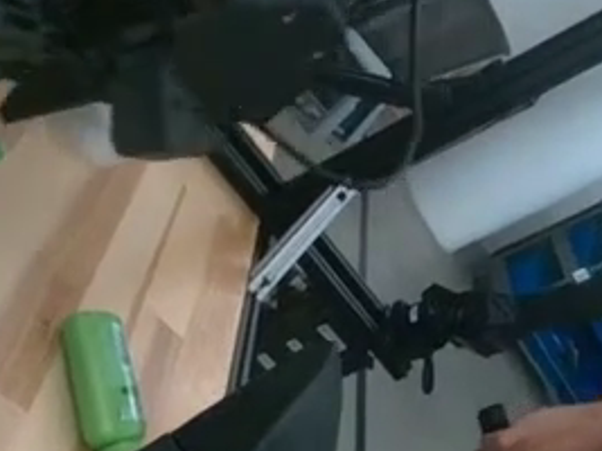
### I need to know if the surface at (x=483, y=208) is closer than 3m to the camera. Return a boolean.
false

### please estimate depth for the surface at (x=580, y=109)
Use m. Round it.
4.35m

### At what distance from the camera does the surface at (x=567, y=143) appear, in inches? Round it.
174in

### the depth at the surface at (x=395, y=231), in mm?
4207mm

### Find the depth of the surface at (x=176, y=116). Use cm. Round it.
40cm

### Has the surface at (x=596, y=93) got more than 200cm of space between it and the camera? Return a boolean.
true

